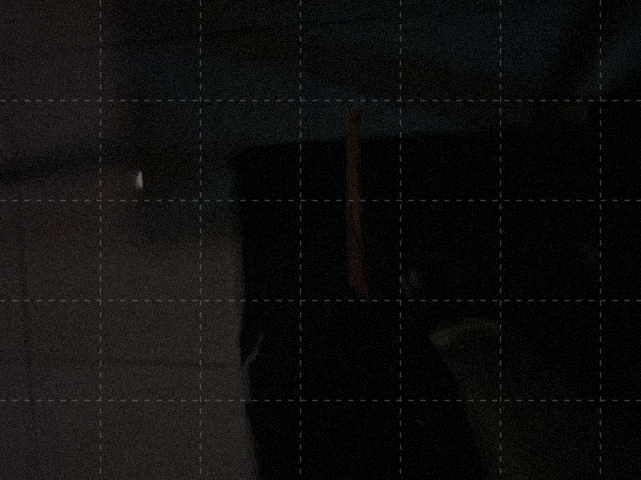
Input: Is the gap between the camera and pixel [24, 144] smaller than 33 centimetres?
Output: no
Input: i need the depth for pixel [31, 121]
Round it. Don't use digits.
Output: seventy-nine centimetres
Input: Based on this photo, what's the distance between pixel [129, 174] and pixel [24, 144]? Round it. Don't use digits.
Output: twenty-four centimetres
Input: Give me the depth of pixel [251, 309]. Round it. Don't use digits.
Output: seventy centimetres
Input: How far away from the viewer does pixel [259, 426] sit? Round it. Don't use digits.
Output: seventy centimetres
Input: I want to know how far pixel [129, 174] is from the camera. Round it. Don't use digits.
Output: seventy-five centimetres
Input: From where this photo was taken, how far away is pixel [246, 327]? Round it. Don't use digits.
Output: seventy centimetres
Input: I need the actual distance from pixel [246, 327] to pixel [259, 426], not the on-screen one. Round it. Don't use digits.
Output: seventeen centimetres
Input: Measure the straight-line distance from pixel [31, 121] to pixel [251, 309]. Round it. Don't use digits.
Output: fifty-eight centimetres
